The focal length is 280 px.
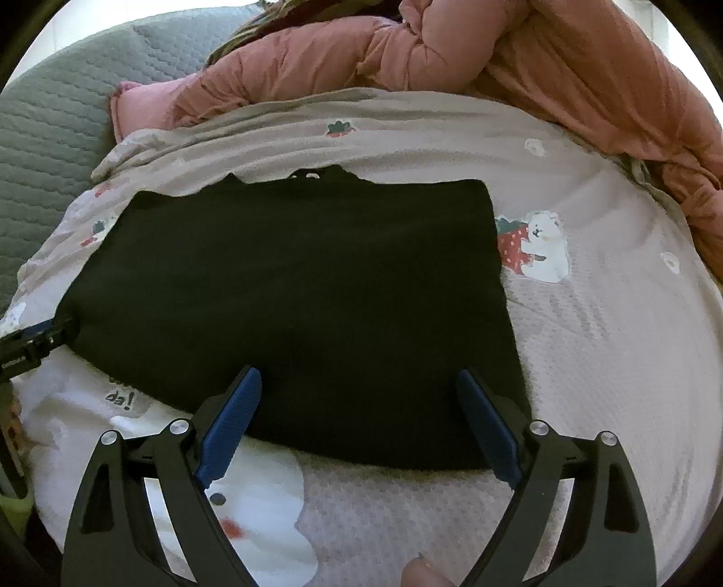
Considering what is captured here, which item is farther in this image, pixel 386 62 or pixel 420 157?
pixel 386 62

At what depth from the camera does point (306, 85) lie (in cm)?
38.8

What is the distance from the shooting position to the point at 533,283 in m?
0.175

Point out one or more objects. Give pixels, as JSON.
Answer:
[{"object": "rumpled pink puffy quilt", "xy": [519, 58]}]

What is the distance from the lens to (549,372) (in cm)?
12.8

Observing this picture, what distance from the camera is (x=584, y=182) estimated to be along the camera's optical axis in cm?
24.2

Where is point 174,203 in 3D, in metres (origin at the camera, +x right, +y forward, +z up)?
(-0.217, 0.259, 0.110)

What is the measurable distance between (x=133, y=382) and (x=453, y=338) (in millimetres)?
195

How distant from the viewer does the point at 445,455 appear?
0.339ft

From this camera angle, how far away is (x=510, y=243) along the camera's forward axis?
200 millimetres

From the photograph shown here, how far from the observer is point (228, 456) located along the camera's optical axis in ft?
0.238

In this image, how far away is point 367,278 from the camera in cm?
14.9

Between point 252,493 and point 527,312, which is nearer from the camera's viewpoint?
point 252,493

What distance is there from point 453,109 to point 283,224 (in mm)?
355

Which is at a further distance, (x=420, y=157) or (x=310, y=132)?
(x=310, y=132)

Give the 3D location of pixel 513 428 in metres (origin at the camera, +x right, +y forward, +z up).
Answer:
(0.047, 0.069, -0.040)

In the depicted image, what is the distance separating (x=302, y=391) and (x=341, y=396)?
18mm

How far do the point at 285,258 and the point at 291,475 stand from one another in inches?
4.91
